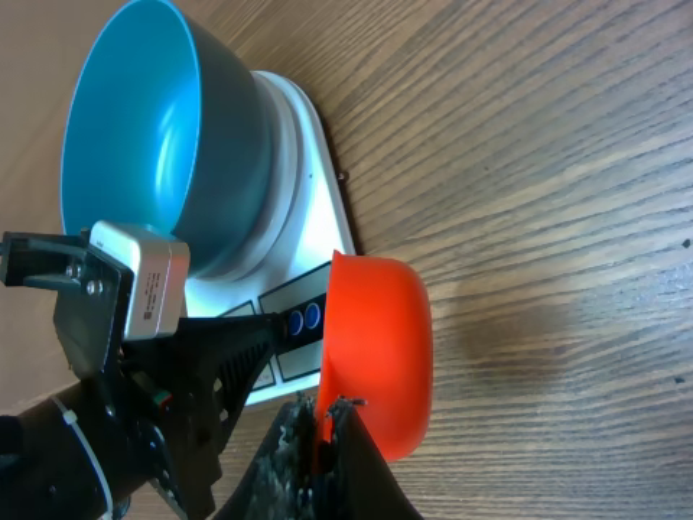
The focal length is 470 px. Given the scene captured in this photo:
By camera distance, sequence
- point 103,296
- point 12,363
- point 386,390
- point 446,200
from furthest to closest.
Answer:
point 12,363 → point 446,200 → point 103,296 → point 386,390

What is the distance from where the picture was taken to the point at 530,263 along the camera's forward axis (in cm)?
21.6

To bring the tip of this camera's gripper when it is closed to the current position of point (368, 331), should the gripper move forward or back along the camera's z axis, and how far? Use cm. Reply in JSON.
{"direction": "forward", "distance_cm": 2.1}

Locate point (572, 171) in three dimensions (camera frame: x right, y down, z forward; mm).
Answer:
(99, -39, 208)

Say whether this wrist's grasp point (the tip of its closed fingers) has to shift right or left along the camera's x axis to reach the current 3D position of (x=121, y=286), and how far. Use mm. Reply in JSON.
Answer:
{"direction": "left", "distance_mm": 80}

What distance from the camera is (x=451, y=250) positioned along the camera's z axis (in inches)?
9.50

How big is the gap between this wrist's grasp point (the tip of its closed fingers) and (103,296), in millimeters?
121

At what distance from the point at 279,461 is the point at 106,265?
0.447 feet

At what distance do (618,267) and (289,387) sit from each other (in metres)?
0.187

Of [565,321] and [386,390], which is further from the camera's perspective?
[565,321]

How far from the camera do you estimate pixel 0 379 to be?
0.682m

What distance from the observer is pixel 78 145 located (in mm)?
312

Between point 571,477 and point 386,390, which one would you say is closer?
point 386,390

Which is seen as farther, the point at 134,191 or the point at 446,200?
the point at 134,191

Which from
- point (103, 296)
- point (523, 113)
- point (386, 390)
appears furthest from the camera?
point (523, 113)

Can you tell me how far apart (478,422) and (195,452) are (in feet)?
0.427

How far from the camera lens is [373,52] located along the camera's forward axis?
0.282m

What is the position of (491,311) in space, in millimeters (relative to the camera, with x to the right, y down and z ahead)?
(69, 24, 226)

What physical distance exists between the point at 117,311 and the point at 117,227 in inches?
1.34

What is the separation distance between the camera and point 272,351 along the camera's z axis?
0.900ft

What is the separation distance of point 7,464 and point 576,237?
0.797 feet

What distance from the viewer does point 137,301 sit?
17.6 cm

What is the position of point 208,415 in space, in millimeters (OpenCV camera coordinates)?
(-61, 69, 206)

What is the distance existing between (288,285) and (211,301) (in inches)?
3.00

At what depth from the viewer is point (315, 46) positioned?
31.3cm

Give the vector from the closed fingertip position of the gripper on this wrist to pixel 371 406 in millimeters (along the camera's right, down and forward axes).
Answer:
(9, 1, 19)

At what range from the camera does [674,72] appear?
0.187 metres
